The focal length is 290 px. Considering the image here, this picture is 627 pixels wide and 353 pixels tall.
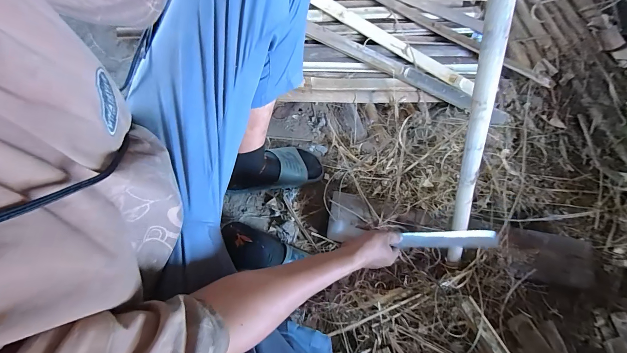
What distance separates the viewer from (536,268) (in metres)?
0.694

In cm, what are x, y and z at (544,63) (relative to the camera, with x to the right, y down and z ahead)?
(75.3, -36.8, 93.3)

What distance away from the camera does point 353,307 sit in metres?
0.635

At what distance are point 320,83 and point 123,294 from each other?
0.702 metres

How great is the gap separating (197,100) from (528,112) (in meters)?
0.957

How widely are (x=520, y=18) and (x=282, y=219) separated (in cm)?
103.9

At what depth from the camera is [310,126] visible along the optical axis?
847 mm

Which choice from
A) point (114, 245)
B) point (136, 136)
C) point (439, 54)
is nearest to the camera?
point (114, 245)

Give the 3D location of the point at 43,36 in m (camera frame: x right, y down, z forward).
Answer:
(-0.200, -0.104, 0.212)

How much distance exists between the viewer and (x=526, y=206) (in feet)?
2.593

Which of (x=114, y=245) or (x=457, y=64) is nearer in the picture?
(x=114, y=245)

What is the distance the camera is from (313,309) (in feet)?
2.193

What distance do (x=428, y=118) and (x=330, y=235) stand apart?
0.503 metres

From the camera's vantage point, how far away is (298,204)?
758 mm

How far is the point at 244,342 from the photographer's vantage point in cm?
34.4

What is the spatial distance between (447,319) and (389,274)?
5.97 inches

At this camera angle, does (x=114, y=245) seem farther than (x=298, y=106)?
No

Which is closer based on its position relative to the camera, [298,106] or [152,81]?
[152,81]

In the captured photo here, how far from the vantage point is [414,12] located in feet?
3.012

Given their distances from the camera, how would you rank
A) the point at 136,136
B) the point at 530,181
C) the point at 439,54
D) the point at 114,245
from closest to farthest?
the point at 114,245
the point at 136,136
the point at 530,181
the point at 439,54

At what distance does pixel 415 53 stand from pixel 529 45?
17.34 inches

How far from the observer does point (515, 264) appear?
701mm

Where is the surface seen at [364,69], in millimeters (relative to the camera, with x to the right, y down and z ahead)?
(153, -316, 849)
